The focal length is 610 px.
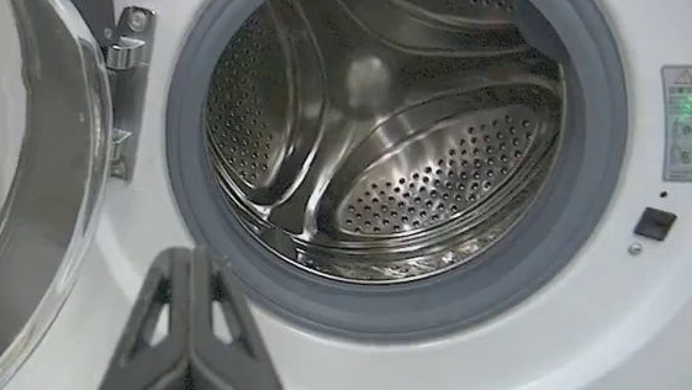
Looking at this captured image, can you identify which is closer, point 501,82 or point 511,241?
point 511,241

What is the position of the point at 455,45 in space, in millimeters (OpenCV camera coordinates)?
(134, -190, 834)

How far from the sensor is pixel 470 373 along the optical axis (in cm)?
53.8

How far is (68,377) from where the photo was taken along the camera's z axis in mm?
540

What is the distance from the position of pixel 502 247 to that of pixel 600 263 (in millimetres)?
69

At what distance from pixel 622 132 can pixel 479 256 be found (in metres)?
0.138

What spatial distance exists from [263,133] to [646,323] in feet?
1.681

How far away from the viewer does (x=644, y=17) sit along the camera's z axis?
44.9 cm

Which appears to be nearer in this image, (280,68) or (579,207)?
(579,207)

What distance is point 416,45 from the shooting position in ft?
2.752

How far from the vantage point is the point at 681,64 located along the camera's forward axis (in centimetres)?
45.8

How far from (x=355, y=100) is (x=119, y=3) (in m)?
0.455

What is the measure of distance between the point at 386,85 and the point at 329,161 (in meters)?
0.129

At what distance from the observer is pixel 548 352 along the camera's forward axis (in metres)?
0.528

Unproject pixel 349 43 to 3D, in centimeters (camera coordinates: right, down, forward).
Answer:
(0.0, -20.1, 84.0)

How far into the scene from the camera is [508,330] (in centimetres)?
52.7

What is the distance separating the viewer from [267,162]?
33.84 inches

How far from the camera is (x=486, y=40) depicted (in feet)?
2.721

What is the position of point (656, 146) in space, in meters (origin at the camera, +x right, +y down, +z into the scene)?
(0.211, -0.033, 0.476)

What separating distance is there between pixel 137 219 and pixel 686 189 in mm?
418

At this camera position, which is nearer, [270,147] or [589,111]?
[589,111]
